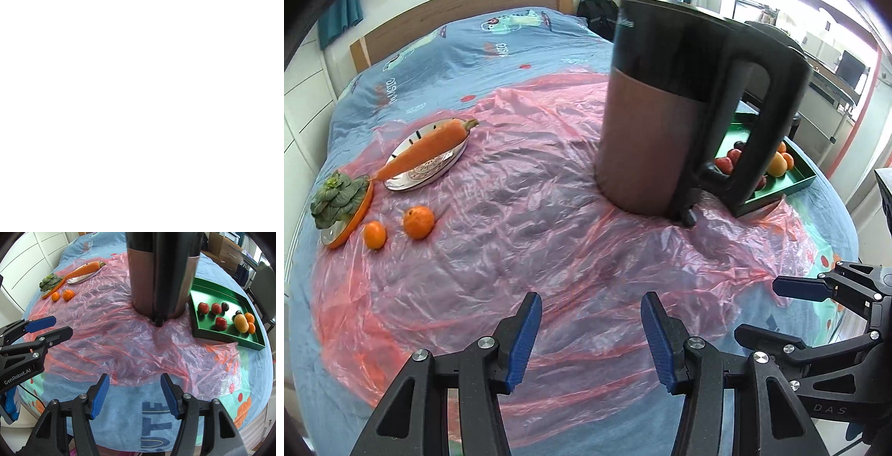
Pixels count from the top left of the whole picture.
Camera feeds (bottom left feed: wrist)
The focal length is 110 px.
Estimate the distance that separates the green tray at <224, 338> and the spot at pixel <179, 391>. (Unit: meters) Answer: 0.201m
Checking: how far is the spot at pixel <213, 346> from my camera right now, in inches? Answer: 7.1in
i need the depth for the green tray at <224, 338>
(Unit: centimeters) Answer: 17.9cm
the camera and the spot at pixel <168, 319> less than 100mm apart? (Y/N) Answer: N
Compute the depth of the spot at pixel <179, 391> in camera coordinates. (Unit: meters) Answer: 0.081m
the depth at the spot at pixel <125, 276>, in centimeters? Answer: 28.3cm
